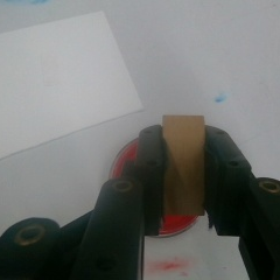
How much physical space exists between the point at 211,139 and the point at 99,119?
13.9cm

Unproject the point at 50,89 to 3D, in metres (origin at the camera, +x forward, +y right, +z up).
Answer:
(0.219, -0.074, 0.043)

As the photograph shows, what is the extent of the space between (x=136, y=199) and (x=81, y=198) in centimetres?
14.2

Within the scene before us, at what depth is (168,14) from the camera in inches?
9.83

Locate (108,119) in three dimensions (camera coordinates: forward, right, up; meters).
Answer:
(0.217, -0.026, 0.017)

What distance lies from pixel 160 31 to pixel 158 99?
7.1 cm

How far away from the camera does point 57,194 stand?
0.652 feet

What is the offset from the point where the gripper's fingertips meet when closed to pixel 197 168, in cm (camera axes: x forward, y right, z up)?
(-1.9, 0.3, -0.4)

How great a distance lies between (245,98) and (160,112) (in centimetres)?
8.5

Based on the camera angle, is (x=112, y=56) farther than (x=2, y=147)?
Yes

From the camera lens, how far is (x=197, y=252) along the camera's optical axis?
19.7 centimetres

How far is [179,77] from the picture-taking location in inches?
9.20

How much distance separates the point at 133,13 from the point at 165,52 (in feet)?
0.163

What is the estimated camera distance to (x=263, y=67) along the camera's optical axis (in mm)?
246

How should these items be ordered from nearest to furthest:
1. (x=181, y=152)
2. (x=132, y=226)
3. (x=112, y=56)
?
(x=132, y=226)
(x=181, y=152)
(x=112, y=56)

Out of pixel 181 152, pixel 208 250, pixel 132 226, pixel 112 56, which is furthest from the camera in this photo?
pixel 112 56

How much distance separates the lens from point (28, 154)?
0.669 ft

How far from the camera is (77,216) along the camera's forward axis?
196mm

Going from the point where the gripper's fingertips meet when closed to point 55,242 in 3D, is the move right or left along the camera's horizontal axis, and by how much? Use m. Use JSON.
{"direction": "left", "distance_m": 0.037}

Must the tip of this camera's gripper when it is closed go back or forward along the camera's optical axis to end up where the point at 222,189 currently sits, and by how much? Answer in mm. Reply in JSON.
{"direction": "back", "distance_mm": 36}

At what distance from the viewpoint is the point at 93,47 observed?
23.2cm

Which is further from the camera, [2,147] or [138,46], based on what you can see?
[138,46]

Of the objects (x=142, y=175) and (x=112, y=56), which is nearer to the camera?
(x=142, y=175)

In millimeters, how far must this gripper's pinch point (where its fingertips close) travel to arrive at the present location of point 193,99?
130

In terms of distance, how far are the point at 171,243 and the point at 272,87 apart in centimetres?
17.6

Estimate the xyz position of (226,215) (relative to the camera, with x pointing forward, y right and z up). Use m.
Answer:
(0.077, 0.027, -0.023)

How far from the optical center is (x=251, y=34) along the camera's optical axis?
25.5cm
